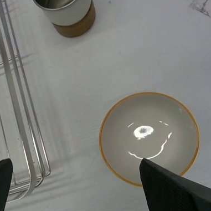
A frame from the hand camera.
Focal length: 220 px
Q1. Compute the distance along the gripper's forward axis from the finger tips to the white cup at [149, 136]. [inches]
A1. around 4.2 in

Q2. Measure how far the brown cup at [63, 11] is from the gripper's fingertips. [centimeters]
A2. around 21.2 cm

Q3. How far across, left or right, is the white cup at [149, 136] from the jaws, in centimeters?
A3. 10.4 cm right

